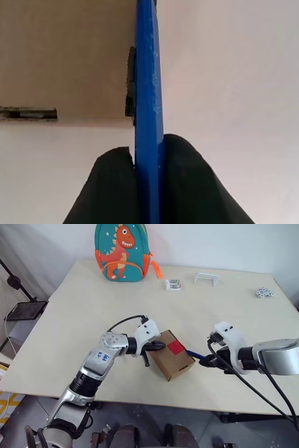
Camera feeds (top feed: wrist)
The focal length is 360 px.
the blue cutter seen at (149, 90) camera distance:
9 cm.
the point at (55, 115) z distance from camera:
12 cm.
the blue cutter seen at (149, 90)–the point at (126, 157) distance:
2 cm.
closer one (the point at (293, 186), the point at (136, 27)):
The point at (136, 27).
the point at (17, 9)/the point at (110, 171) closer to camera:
The point at (110, 171).
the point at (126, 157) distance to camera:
8 cm.
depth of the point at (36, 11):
13 cm.
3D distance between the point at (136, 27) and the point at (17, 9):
5 cm.
